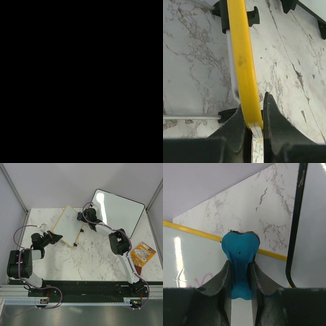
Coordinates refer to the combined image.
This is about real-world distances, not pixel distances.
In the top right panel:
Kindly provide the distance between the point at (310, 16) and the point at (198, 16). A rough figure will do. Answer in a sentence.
The Euclidean distance from the point at (310, 16) to the point at (198, 16) measures 31 centimetres.
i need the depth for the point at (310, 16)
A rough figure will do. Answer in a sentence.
The point at (310, 16) has a depth from the camera of 50 centimetres.
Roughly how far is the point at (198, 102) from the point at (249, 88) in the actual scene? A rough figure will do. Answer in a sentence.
The Euclidean distance from the point at (198, 102) to the point at (249, 88) measures 19 centimetres.
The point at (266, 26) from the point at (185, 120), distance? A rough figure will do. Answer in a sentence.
Going straight from the point at (266, 26) to the point at (185, 120) covers 22 centimetres.
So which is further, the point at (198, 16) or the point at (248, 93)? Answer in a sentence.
Given the point at (198, 16) and the point at (248, 93), the farther one from the lens is the point at (198, 16).
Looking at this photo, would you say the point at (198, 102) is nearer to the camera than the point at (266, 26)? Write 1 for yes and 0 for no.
1
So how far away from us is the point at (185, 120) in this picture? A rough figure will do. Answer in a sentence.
The camera sees the point at (185, 120) at a depth of 23 centimetres.
